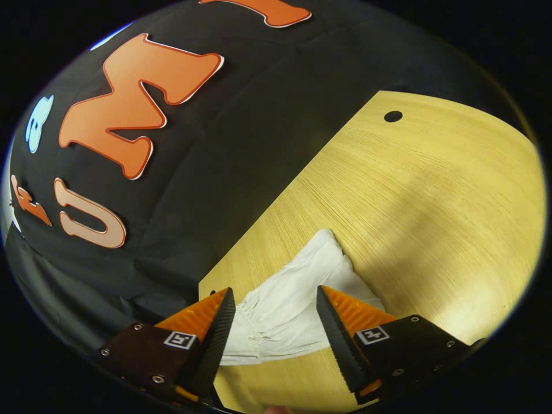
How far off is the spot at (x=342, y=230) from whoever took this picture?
34.1 cm
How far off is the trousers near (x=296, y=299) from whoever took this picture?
30.2 cm
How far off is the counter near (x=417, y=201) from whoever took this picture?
24.3 cm
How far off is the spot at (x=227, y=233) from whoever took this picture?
55.6 cm
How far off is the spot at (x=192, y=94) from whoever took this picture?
27.9 cm
